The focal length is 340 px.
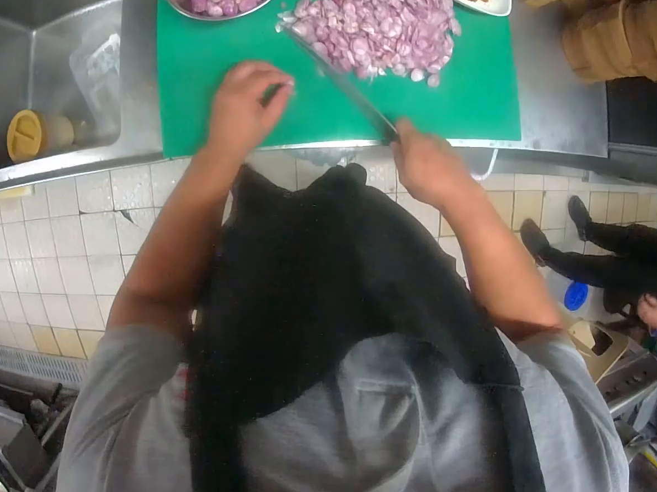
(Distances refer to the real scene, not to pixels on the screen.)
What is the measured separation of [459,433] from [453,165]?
0.31 m

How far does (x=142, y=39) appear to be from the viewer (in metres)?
0.42

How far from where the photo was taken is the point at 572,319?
1434 mm

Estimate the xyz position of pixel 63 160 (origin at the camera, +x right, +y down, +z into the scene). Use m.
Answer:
(-0.476, -0.152, 0.465)

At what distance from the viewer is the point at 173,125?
0.44 meters

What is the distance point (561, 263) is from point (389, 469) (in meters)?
1.99

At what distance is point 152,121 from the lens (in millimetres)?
462

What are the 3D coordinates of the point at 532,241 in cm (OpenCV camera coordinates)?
(106.5, -1.7, 155.2)

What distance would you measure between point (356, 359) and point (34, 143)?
87.5 centimetres

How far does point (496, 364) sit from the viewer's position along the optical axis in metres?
0.20

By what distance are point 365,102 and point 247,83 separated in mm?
158

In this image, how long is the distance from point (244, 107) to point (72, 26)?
0.78 metres

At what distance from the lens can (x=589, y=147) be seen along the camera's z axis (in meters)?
0.56

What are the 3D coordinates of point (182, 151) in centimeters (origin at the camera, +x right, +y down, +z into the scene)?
(-21.6, -14.1, 46.0)

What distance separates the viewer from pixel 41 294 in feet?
4.44

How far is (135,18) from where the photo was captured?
40.7 cm

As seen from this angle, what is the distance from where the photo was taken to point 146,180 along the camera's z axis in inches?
49.59

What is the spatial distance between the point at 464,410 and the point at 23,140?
98.3 centimetres
